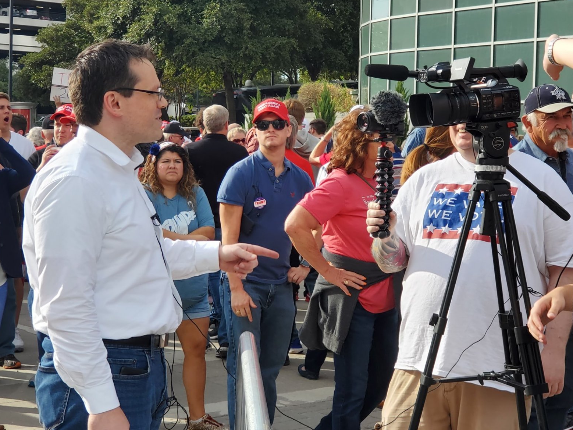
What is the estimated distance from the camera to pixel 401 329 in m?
3.31

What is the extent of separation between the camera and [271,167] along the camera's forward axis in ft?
16.6

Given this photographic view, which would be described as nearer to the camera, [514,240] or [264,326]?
[514,240]

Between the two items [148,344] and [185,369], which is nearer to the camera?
[148,344]

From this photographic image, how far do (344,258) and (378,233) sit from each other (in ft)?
4.52

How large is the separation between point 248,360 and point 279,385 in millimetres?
4703

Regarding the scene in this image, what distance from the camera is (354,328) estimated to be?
4.40 metres

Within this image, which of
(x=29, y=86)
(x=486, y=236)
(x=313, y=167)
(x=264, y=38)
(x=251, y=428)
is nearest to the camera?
(x=251, y=428)

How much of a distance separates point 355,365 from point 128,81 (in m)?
2.40

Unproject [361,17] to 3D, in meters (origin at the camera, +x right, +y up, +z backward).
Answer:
(2.42, 6.38, -24.63)

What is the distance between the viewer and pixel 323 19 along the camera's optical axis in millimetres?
40669

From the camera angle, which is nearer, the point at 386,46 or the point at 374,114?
the point at 374,114

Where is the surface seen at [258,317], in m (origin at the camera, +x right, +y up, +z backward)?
(-0.17, -0.64, -4.77)

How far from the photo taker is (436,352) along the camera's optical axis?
8.74 feet

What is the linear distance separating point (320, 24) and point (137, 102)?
39023 mm

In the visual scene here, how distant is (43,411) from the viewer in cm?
256

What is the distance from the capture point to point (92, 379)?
233cm

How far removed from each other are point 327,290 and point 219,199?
0.95 metres

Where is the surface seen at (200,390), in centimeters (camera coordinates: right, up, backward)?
(-61, -125, -552)

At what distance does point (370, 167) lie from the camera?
14.6 ft

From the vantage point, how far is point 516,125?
9.27 ft

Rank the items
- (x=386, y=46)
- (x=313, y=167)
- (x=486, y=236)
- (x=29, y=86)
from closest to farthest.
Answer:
1. (x=486, y=236)
2. (x=313, y=167)
3. (x=386, y=46)
4. (x=29, y=86)

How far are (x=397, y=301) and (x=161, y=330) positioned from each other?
2.26 m
